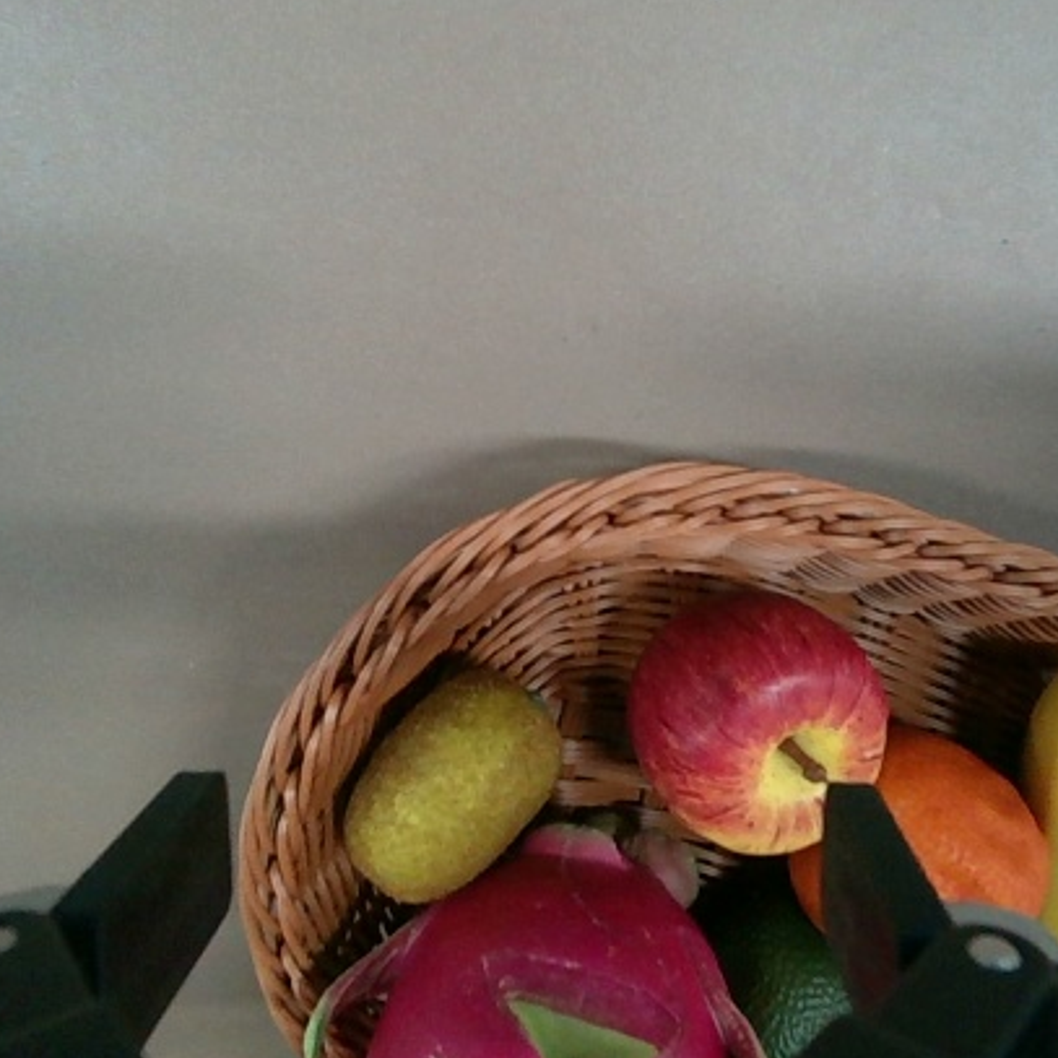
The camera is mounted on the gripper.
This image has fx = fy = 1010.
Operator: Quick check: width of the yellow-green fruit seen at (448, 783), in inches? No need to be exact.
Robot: Best guess: 2 inches.
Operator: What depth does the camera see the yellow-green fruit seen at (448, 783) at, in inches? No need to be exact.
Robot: Roughly 11 inches from the viewpoint.
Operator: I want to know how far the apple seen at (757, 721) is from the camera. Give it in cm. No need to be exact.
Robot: Around 26 centimetres.
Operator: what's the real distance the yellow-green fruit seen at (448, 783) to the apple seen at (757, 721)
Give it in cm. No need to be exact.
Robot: It's about 8 centimetres.
